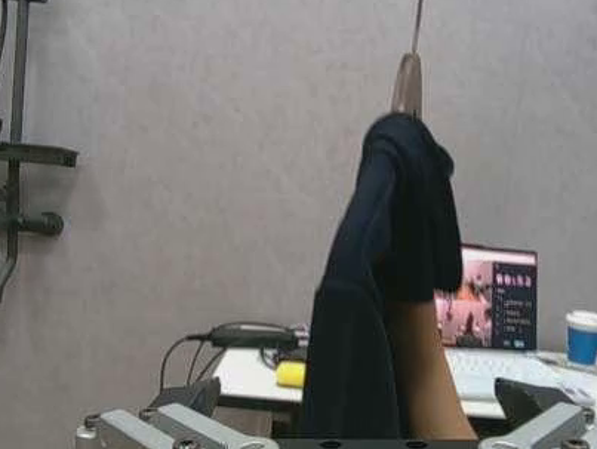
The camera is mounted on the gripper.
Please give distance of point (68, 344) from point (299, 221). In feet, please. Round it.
About 2 feet.
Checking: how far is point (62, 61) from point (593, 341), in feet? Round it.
About 5 feet.
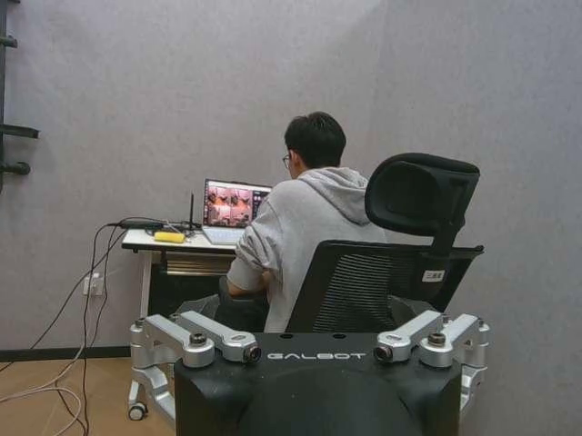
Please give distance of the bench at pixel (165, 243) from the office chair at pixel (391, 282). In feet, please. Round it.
About 3 feet.
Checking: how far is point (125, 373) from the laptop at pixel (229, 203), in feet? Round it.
About 3 feet.
